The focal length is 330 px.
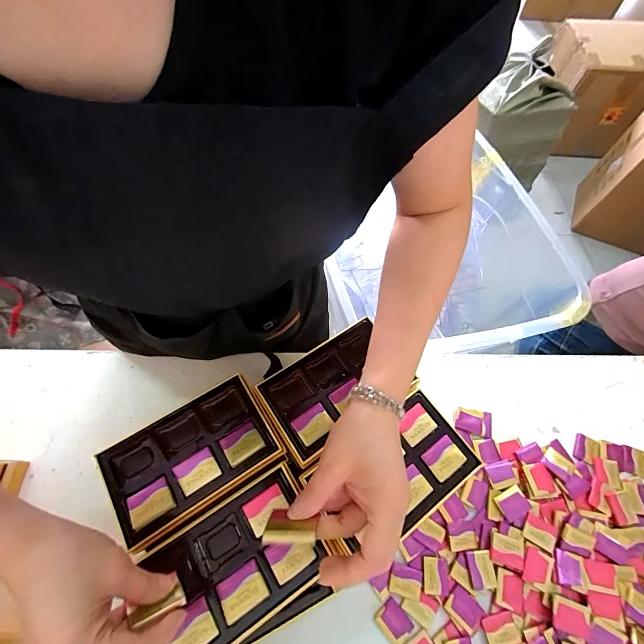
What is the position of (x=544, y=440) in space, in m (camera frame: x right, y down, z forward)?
(0.340, 0.180, 0.509)

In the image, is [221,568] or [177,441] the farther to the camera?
[177,441]

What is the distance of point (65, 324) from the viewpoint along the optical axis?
77.7 centimetres

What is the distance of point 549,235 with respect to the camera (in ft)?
2.490

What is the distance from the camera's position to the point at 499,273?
0.894 meters

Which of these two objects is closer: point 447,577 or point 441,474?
point 441,474

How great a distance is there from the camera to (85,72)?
0.136 m

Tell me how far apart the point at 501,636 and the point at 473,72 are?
1.880 feet

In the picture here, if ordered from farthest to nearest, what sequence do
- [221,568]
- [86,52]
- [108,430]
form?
[108,430] > [221,568] > [86,52]

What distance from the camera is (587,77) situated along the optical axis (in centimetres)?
172.6

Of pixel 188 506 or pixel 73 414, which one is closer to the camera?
pixel 188 506

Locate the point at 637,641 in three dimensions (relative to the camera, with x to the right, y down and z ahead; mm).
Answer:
(370, 375, 392)

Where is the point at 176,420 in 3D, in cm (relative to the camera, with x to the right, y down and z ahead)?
(-15.8, 10.7, 36.3)

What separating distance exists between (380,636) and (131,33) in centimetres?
58.5

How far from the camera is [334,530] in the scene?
0.263 metres

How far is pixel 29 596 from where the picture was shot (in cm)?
20.7

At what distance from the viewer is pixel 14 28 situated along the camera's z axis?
0.119 m

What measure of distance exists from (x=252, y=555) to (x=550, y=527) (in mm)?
397

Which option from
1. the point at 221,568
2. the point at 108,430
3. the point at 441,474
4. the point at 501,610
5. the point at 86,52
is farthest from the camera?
the point at 108,430

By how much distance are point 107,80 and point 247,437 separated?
309 millimetres

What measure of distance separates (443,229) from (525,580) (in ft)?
1.480

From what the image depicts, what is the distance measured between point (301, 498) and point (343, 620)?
11.07 inches

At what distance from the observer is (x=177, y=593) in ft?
0.868
